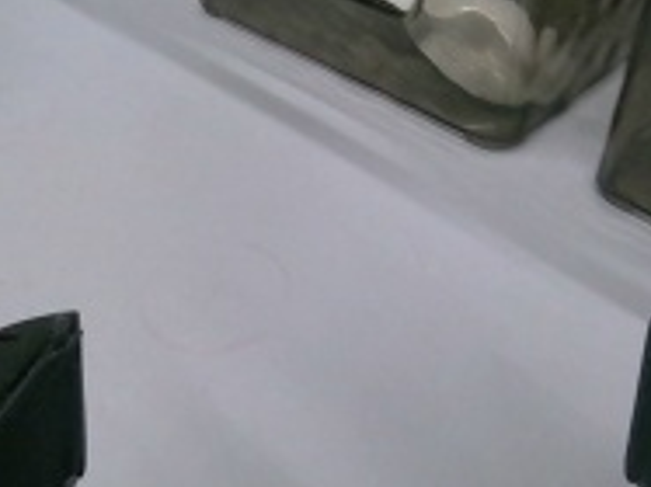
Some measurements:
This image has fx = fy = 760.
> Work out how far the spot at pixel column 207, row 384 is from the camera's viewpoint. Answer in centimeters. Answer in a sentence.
I'd say 17.5 centimetres.
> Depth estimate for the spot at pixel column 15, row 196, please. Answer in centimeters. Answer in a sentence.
It's roughly 22.9 centimetres from the lens.
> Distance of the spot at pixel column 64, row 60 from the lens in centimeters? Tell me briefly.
28.6 centimetres.
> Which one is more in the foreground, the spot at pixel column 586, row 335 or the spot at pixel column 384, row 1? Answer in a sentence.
That's the spot at pixel column 586, row 335.
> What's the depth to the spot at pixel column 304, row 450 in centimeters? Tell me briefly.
Estimated at 16.1 centimetres.
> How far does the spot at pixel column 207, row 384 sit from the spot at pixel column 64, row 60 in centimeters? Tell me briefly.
Roughly 16.7 centimetres.
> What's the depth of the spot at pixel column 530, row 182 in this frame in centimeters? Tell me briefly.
Estimated at 21.8 centimetres.
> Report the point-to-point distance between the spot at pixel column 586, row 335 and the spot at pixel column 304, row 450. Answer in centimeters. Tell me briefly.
~7.1 centimetres
